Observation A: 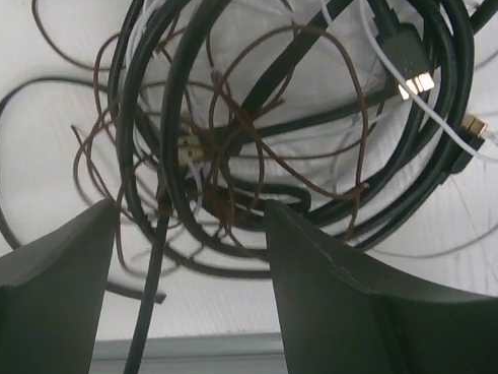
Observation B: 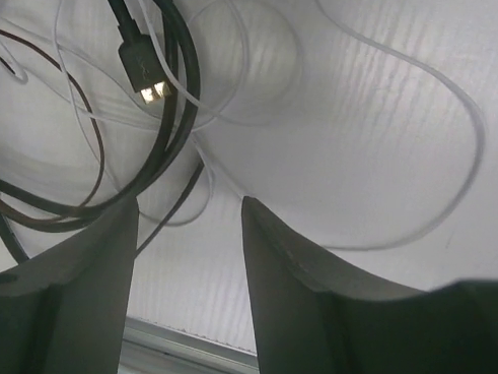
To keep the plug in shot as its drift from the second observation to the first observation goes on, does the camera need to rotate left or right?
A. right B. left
A
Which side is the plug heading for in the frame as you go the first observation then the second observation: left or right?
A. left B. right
A
